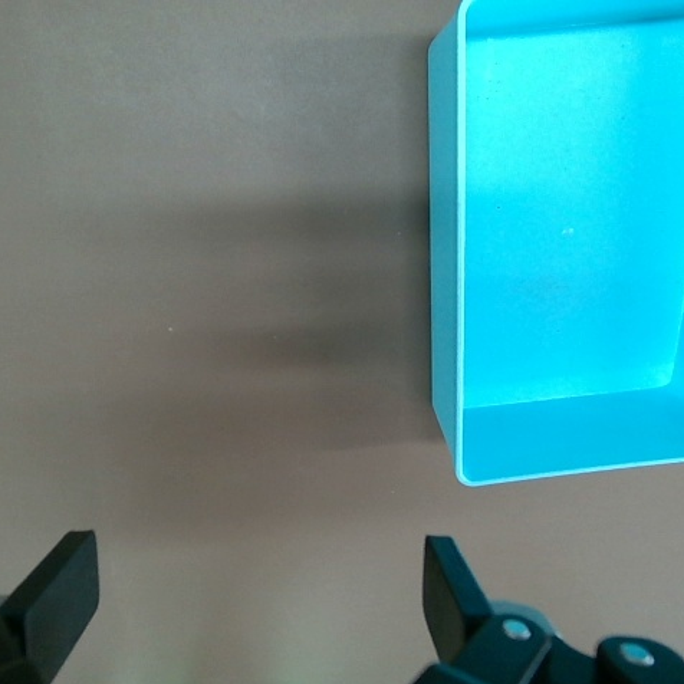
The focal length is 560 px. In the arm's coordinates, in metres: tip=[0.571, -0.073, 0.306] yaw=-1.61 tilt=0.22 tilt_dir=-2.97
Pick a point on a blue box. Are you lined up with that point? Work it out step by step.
Blue box: at (594, 125)
Spot straight below the gripper: (267, 298)
Offset right in the image ≈ 0.255 m
Offset up in the image ≈ 0.131 m
Image right, in the arm's axes = (cos(yaw), sin(yaw)) = (cos(-1.61), sin(-1.61)) = (-0.039, -0.999)
Image up, in the arm's axes = (-sin(yaw), cos(yaw)) = (0.999, -0.039)
Move = offset right × image right + offset up × image up = 0.255 × (-0.039, -0.999) + 0.131 × (0.999, -0.039) = (0.121, -0.260) m
Goal = tip + move = (0.571, -0.073) + (0.121, -0.260) = (0.692, -0.333) m
Distance to move = √(0.121² + (-0.260)²) = 0.287 m
Lined up (within 0.02 m)? 0.287 ≥ 0.02, so no
